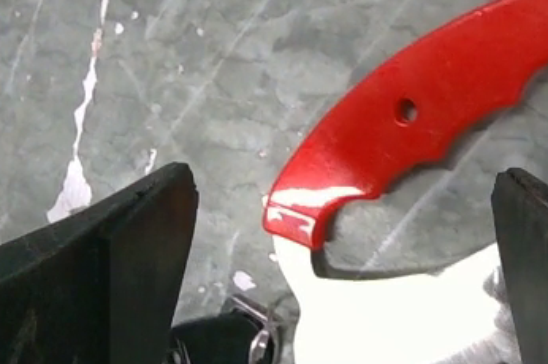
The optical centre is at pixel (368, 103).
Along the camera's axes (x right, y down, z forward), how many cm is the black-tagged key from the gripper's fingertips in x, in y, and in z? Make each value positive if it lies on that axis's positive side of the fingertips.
(-4.9, 6.3, 5.6)
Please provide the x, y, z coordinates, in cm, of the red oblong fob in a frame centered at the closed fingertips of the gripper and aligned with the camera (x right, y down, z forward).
(2.7, -2.5, 0.8)
